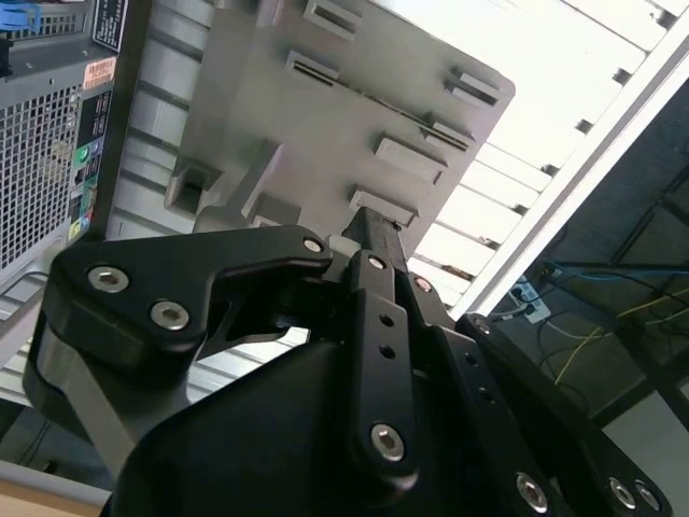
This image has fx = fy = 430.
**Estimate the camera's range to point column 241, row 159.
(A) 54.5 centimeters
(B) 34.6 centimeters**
B

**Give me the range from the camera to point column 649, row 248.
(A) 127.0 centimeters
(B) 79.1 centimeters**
A

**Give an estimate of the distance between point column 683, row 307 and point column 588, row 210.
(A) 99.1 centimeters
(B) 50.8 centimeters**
B

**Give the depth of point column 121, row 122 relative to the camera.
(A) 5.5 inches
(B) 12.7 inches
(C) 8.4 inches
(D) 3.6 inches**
B

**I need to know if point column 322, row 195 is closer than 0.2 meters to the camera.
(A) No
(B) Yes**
A

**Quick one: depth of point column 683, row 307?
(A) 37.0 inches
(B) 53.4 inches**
B

